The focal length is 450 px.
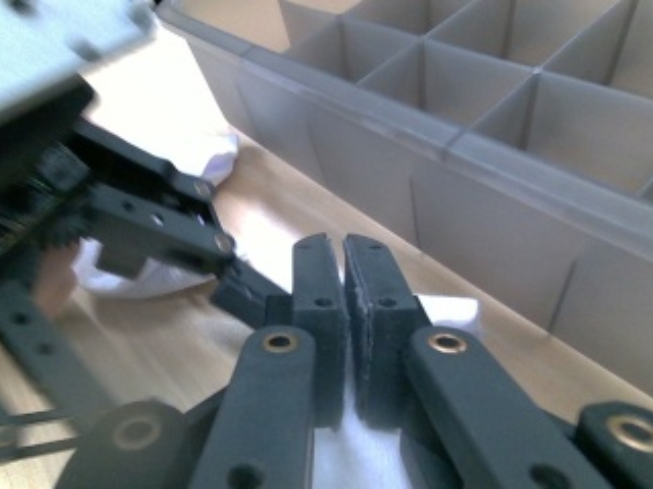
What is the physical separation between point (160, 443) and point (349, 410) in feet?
0.134

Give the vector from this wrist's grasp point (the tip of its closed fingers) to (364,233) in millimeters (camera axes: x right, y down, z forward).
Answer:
(16, -12, 96)

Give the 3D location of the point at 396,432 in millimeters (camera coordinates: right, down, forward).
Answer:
(13, 34, 81)

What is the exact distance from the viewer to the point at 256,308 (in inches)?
5.91

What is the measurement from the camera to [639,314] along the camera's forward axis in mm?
121

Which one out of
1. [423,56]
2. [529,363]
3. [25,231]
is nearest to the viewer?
[25,231]

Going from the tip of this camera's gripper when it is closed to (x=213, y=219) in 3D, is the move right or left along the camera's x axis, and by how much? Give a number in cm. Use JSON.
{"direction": "left", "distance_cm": 4.3}

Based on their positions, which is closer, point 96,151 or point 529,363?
point 96,151

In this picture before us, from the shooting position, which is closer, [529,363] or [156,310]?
[529,363]

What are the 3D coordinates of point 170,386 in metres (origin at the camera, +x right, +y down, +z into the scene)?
(-0.064, 0.058, 0.178)

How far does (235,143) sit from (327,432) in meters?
0.218

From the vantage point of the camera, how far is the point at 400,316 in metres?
0.077

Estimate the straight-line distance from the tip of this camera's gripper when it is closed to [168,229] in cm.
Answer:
5.6

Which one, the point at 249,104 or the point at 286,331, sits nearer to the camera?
the point at 286,331

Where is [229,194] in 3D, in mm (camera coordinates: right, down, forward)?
(-54, -28, 245)

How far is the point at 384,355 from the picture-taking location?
78 mm

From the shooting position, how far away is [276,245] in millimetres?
215

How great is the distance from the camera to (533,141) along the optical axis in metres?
0.201

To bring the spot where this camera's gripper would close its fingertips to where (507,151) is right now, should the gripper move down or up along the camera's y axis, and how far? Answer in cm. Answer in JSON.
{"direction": "up", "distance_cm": 2.9}

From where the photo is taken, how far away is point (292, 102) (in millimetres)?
188

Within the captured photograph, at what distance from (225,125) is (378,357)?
0.801 ft

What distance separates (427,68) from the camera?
0.725 ft

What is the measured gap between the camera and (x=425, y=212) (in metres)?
0.169

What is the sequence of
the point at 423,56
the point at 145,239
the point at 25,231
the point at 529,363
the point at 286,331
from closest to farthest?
the point at 286,331, the point at 25,231, the point at 145,239, the point at 529,363, the point at 423,56

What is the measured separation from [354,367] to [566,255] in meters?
0.075

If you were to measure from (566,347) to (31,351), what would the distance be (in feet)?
0.543
